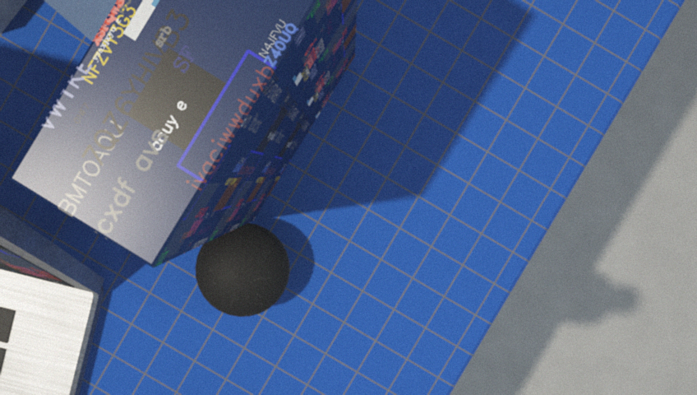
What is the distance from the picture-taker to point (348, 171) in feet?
1.235

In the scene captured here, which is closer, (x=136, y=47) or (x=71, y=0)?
(x=136, y=47)

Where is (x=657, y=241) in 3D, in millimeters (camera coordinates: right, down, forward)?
(519, 74, 1293)

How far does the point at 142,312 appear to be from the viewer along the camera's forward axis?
0.379 m

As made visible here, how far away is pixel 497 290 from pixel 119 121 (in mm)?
242

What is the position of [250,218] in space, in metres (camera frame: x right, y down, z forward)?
(-0.045, 0.010, 0.353)

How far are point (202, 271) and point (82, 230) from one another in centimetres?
7.7

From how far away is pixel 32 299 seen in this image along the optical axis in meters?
0.366

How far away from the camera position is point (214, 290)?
0.339 m

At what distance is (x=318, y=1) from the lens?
0.604 feet

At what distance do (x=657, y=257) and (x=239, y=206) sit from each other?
1160 millimetres

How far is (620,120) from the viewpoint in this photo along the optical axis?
128.7 cm

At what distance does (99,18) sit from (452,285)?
20.6cm

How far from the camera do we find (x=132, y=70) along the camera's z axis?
182 millimetres

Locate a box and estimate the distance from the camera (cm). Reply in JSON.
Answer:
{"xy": [186, 117], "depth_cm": 18.2}

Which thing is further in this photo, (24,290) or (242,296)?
(24,290)

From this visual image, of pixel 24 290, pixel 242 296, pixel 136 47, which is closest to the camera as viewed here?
pixel 136 47

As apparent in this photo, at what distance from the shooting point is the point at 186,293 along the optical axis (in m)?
0.378
